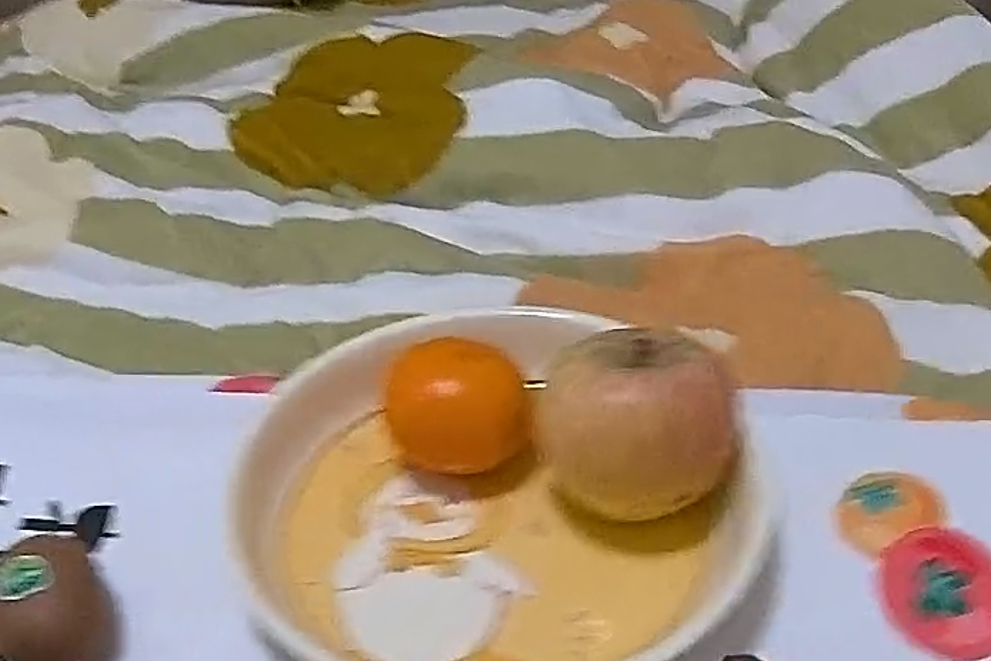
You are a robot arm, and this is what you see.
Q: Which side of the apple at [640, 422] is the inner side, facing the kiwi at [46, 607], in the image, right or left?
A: left
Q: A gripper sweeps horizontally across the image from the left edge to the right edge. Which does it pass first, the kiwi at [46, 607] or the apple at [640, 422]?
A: the kiwi
